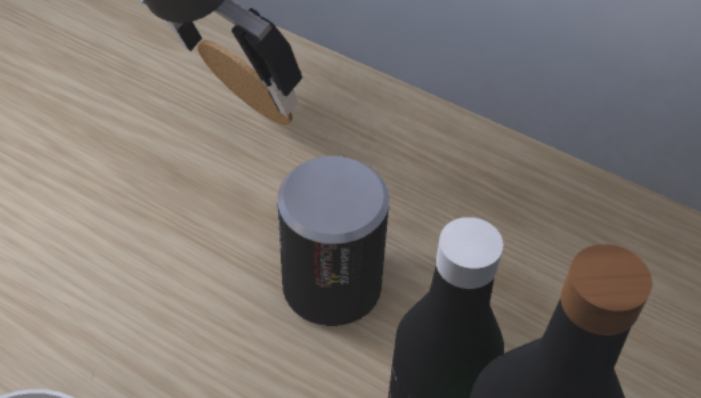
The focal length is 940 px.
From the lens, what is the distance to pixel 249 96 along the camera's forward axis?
746mm

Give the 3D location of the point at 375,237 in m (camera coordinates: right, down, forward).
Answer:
(0.017, 0.025, 0.617)

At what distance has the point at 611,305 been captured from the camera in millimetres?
343

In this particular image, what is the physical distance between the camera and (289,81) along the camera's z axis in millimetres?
632

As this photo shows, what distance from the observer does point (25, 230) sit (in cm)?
73.1

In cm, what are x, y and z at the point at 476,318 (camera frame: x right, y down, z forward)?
(6.4, 6.0, 47.4)

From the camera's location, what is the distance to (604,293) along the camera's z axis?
0.35 metres

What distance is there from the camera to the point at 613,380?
40.1cm

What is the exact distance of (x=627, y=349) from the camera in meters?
0.68

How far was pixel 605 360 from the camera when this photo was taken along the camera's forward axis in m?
0.37

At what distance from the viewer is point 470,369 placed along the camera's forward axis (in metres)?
0.49
